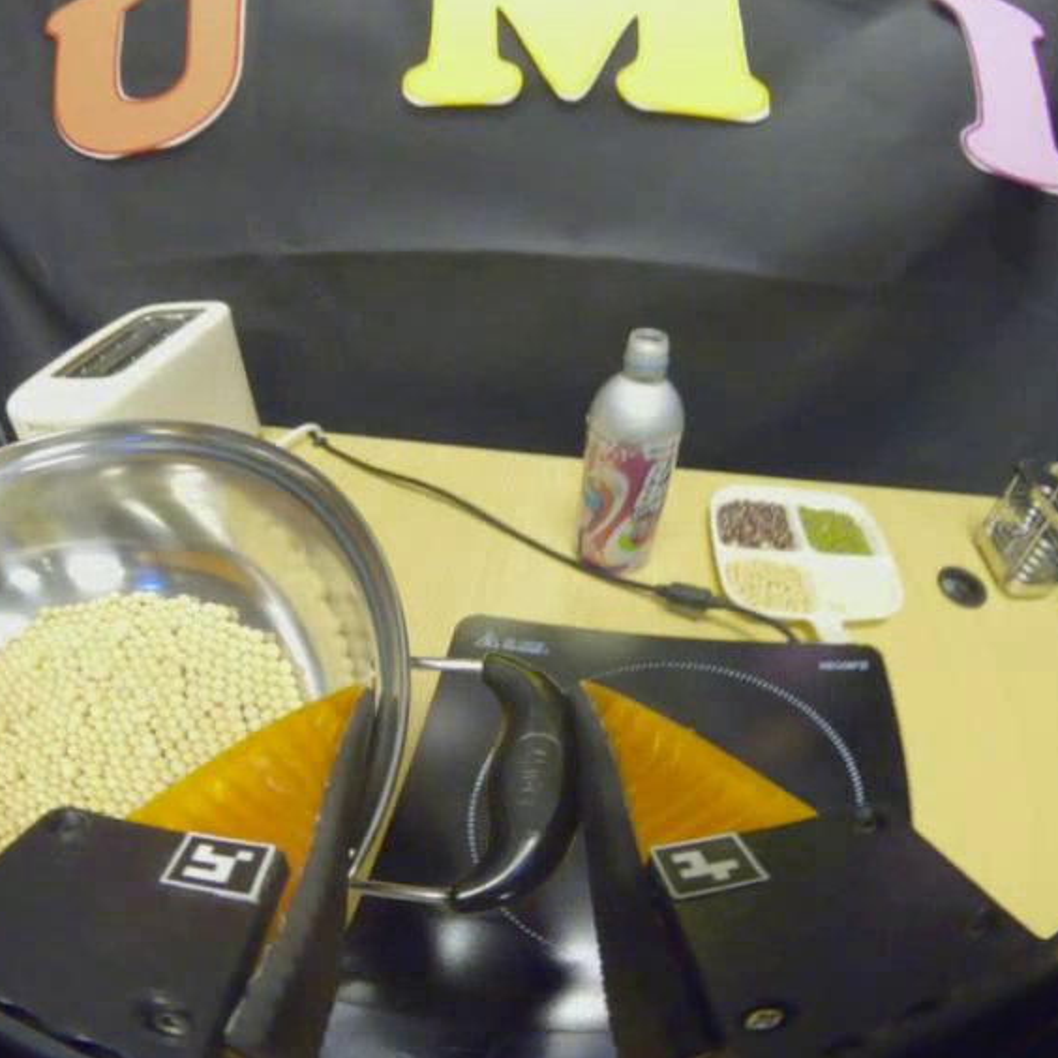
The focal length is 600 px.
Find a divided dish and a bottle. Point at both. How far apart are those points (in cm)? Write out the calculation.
Divided dish: at (878, 588), depth ≈ 38.2 cm
Bottle: at (633, 451), depth ≈ 37.7 cm
Difference across the image ≈ 25.1 cm
Depth difference = 38.2 − 37.7 = 0.5 cm
Total distance = √(difference across the image² + depth difference²) = √(25.1² + 0.5²) = 25.1 cm
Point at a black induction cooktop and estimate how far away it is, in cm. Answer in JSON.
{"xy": [756, 710], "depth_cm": 28.1}
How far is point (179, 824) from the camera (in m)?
0.069
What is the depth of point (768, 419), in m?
0.614
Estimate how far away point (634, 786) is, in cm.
8.6
